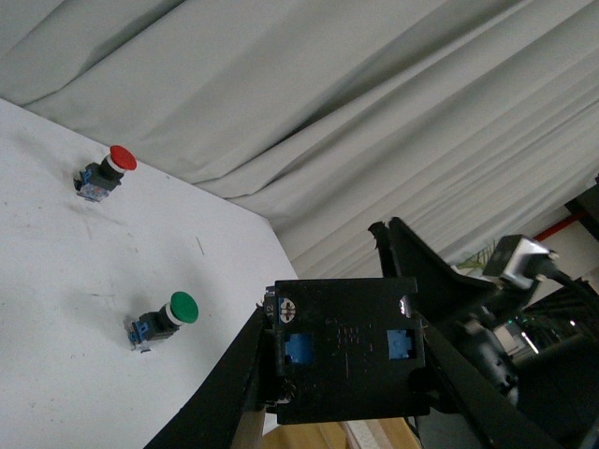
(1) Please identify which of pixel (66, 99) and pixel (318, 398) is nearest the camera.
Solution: Pixel (318, 398)
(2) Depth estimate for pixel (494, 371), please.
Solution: 20.6cm
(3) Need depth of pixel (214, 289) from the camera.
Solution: 62.4cm
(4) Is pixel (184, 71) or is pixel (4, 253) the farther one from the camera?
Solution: Pixel (184, 71)
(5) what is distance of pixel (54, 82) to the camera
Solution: 45.7cm
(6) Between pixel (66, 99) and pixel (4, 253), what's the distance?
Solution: 24.1cm
